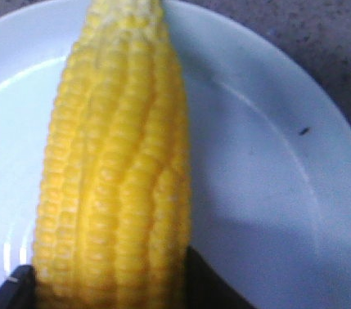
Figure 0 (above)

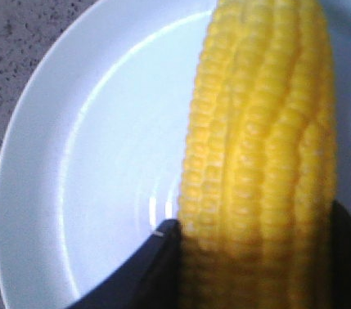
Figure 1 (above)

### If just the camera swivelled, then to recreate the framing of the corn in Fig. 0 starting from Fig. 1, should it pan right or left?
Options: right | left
right

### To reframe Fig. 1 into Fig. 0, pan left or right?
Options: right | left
right

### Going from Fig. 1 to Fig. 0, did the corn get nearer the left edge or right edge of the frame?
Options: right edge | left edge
left edge

